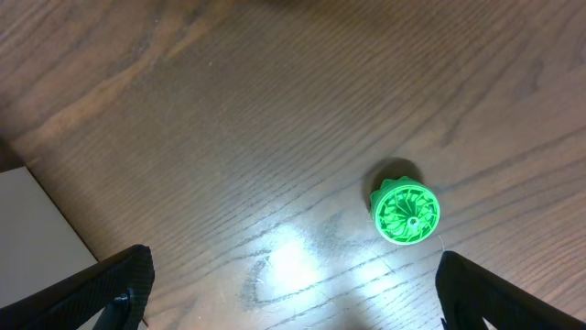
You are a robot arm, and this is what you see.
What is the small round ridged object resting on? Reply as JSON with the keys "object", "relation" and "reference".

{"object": "small round ridged object", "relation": "on", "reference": "brown wood-grain surface"}

what is distance of the green ridged toy at pixel (406, 213) to the camera
Tell me briefly.

Roughly 23.0 centimetres from the viewpoint.

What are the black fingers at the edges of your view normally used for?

Gripping and picking things up

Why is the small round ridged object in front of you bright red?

It isn't red; the small round ridged object is bright green.

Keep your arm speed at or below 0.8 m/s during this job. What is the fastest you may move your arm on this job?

0.8 m/s

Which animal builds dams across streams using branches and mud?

The beaver

distance from camera to the spot at (296, 248)? Tell me briefly.

The depth is 26.6 centimetres.

